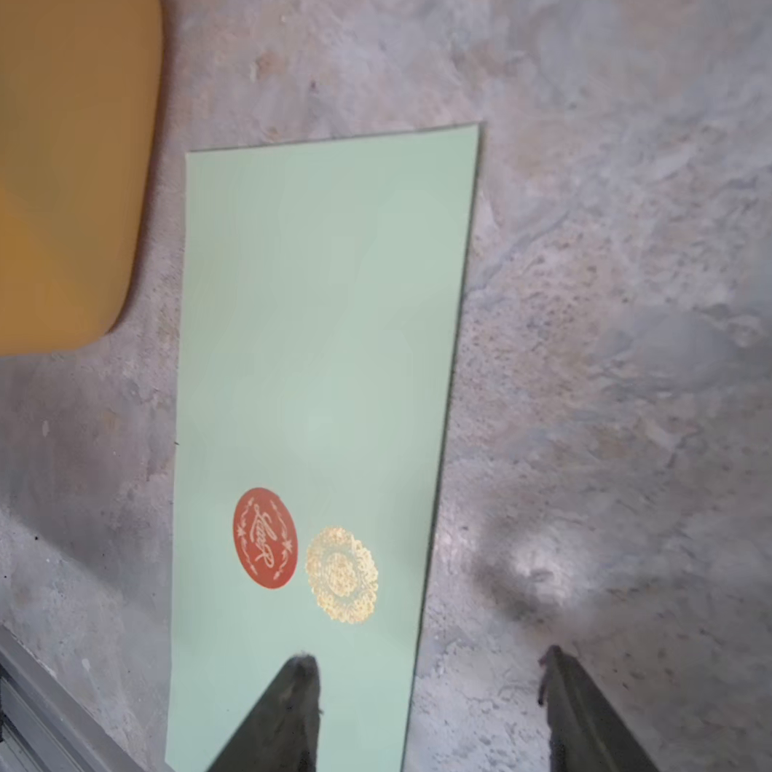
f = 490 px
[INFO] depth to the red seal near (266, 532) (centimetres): 16.0
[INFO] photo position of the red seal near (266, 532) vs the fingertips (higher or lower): higher
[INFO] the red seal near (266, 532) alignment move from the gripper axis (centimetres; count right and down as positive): -5.3, 2.1
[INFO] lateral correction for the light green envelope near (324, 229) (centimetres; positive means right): -3.0
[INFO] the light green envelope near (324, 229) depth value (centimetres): 13.7
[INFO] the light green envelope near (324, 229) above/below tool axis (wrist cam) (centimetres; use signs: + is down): -6.5
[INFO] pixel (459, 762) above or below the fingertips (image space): below
